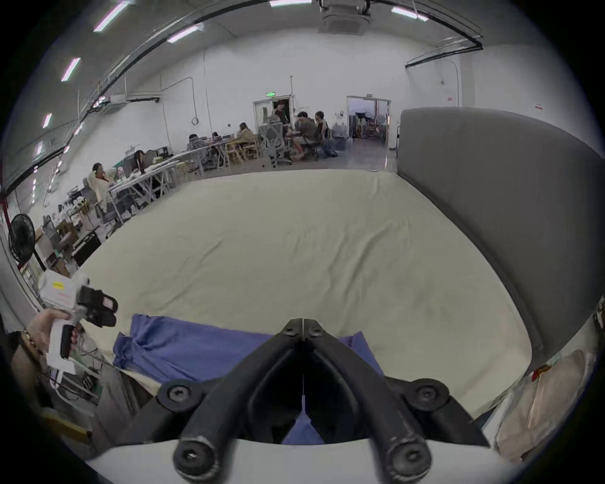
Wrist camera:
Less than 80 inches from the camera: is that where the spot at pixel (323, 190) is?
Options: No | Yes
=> Yes
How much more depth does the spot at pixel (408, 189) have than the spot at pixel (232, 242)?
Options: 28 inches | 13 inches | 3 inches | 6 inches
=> 13 inches
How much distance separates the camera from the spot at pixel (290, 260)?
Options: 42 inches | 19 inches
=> 19 inches
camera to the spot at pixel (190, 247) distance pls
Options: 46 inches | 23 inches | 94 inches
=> 23 inches
